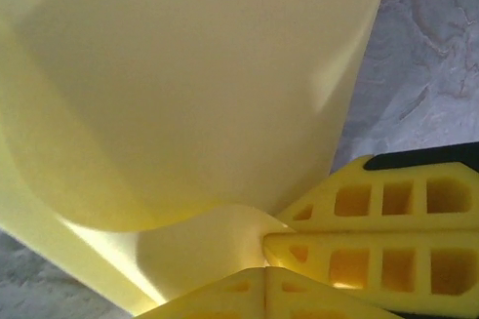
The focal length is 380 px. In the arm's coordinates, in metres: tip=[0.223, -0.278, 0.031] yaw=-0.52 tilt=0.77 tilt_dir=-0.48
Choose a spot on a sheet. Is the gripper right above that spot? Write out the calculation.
Sheet: at (194, 67)
Going straight down, the gripper lands at: (230, 264)
Error right in the picture ≈ -0.003 m
Error up in the picture ≈ 0.052 m
Picture right, in the arm's axes = (cos(yaw), sin(yaw)) = (cos(-0.52), sin(-0.52)) = (0.868, -0.497)
Picture up, in the arm's axes = (-sin(yaw), cos(yaw)) = (0.497, 0.868)
Move = error right × picture right + error up × picture up = -0.003 × (0.868, -0.497) + 0.052 × (0.497, 0.868) = (0.023, 0.047) m
Goal = tip + move = (0.223, -0.278) + (0.023, 0.047) = (0.246, -0.231) m
Length of the move = √(0.023² + 0.047²) = 0.052 m
Lined up (within 0.02 m)? 0.052 ≥ 0.02, so no
